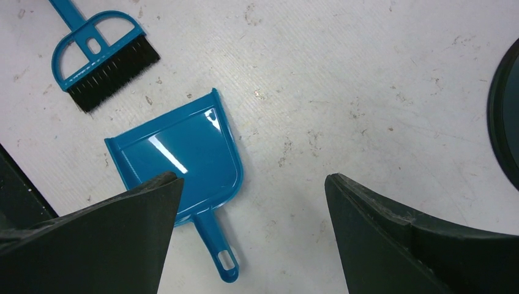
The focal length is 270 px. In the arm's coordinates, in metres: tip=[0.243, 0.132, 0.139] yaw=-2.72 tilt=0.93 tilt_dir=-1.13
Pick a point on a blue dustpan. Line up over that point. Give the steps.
Blue dustpan: pixel (182, 143)
Spot straight below the gripper: (256, 170)
Offset right in the picture ≈ -0.080 m
Offset up in the picture ≈ 0.029 m
Picture right, in the arm's axes = (cos(yaw), sin(yaw)) = (cos(-2.72), sin(-2.72)) = (-0.912, -0.409)
Picture up, in the arm's axes = (-sin(yaw), cos(yaw)) = (0.409, -0.912)
Move = offset right * picture right + offset up * picture up = -0.080 * (-0.912, -0.409) + 0.029 * (0.409, -0.912) = (0.085, 0.006) m
New position = tip + move = (0.243, 0.132) + (0.085, 0.006) = (0.328, 0.138) m
Distance to move = sqrt(0.085^2 + 0.006^2) = 0.085 m
Lined up before the move (within 0.02 m)? 0.085 >= 0.02, so no
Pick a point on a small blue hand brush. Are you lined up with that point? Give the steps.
Small blue hand brush: pixel (115, 64)
Spot straight below the gripper: (256, 170)
Offset right in the picture ≈ -0.154 m
Offset up in the picture ≈ 0.115 m
Picture right, in the arm's axes = (cos(yaw), sin(yaw)) = (cos(-2.72), sin(-2.72)) = (-0.912, -0.409)
Picture up, in the arm's axes = (-sin(yaw), cos(yaw)) = (0.409, -0.912)
Move = offset right * picture right + offset up * picture up = -0.154 * (-0.912, -0.409) + 0.115 * (0.409, -0.912) = (0.187, -0.042) m
New position = tip + move = (0.243, 0.132) + (0.187, -0.042) = (0.430, 0.090) m
Distance to move = sqrt(0.187^2 + (-0.042)^2) = 0.192 m
Lined up (within 0.02 m)? 0.192 >= 0.02, so no
